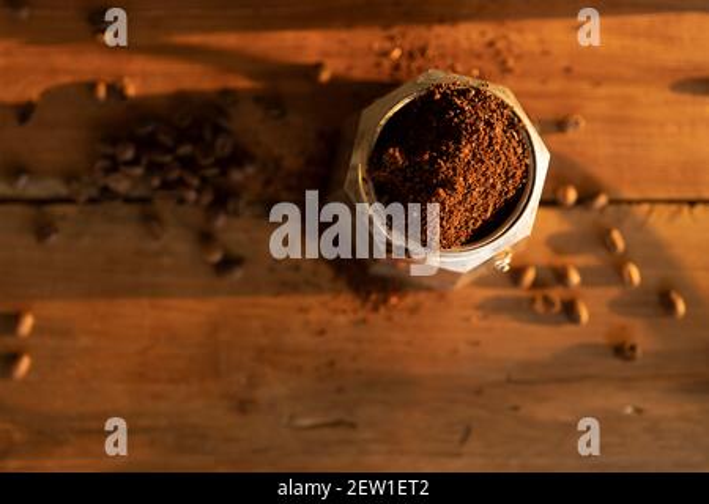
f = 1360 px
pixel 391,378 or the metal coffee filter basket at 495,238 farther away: pixel 391,378
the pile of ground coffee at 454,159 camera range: 50.1 cm
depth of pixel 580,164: 60.5 cm
